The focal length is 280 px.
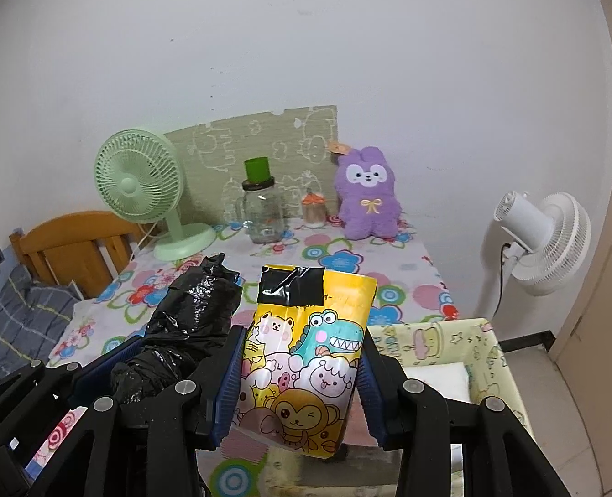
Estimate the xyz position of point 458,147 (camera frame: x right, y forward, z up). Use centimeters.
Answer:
(40.0, 62.5, 26.7)

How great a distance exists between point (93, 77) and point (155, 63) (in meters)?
0.238

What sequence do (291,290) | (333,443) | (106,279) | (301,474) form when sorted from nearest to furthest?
(333,443) < (291,290) < (301,474) < (106,279)

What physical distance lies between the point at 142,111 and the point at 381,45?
0.642 m

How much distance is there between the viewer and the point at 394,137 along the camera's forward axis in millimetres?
632

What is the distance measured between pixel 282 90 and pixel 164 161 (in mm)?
322

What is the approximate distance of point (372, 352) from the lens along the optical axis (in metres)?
0.095

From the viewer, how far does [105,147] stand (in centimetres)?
44.3

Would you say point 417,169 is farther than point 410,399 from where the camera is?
Yes

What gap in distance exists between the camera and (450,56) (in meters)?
0.509

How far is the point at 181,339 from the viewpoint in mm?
116

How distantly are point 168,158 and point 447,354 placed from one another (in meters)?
0.555

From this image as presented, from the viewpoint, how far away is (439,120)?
23.53 inches

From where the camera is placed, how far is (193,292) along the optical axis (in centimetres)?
12.8

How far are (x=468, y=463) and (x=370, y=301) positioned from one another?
0.236ft

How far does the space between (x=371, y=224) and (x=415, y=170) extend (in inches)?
8.88

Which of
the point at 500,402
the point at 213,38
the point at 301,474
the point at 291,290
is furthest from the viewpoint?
the point at 213,38

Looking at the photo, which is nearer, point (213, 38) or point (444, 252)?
point (213, 38)

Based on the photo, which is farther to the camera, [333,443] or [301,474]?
[301,474]

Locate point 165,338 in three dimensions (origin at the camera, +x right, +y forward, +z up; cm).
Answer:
(-6.6, 11.5, -4.2)

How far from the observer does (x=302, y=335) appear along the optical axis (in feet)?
0.340

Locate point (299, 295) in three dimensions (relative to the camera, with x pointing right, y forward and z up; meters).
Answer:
(-0.003, 0.113, -0.019)

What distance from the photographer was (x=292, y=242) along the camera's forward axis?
0.621 m
